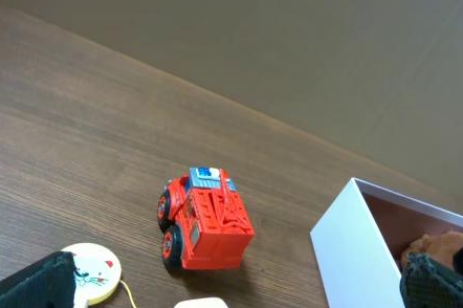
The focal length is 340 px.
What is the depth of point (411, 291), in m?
0.090
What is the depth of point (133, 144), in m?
0.405
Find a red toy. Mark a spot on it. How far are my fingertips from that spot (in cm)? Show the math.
Where the fingertips would meet: at (237, 269), depth ≈ 9.5 cm
Red toy: at (203, 219), depth ≈ 25.7 cm
Forward = object depth − fingertip depth = 25.7 − 9.5 = 16.2 cm
Right of the fingertips ≈ -2.7 cm
Down from the fingertips ≈ 2.0 cm
Distance = √(forward² + right² + down²) = √(16.2² + (-2.7)² + 2.0²) = 16.5 cm
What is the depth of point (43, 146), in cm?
34.2
